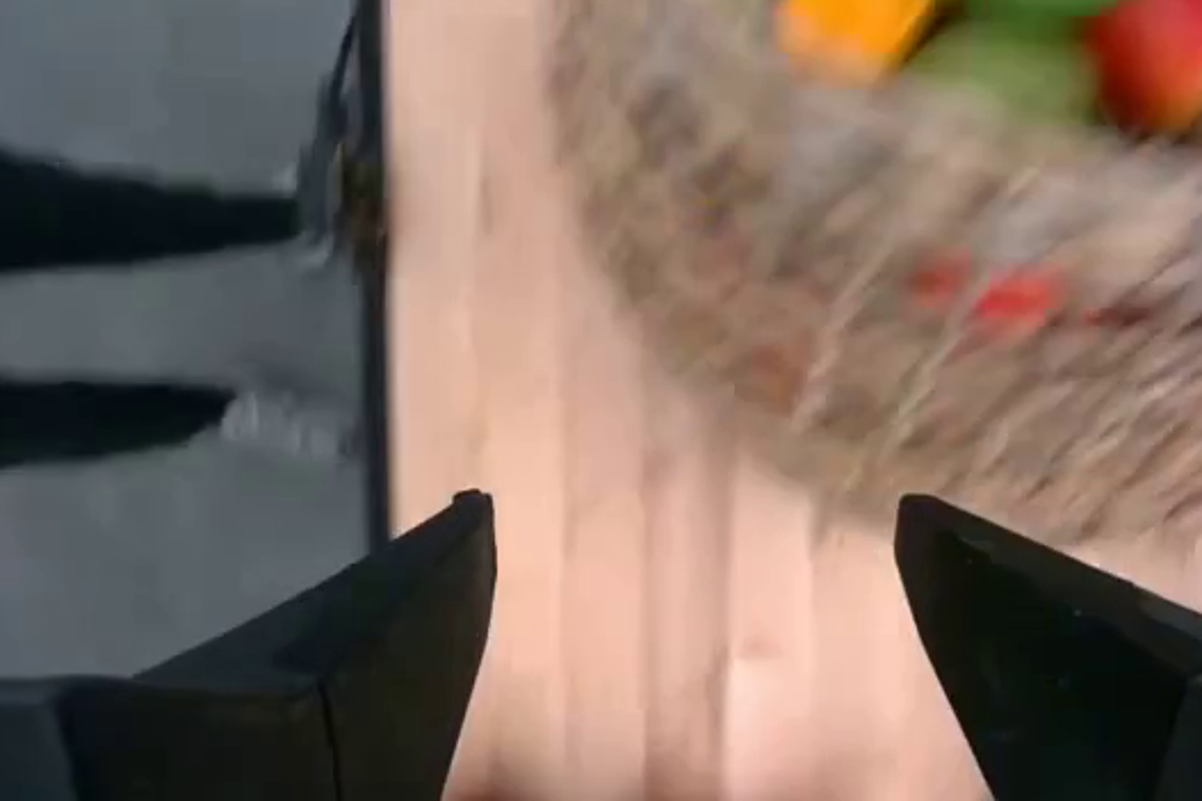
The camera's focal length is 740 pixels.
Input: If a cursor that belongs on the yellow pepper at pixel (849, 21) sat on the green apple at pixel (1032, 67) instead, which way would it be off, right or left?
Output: right
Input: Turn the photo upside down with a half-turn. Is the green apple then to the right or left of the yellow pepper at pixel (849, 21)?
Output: left
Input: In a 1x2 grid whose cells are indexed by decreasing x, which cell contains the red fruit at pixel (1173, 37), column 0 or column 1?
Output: column 0
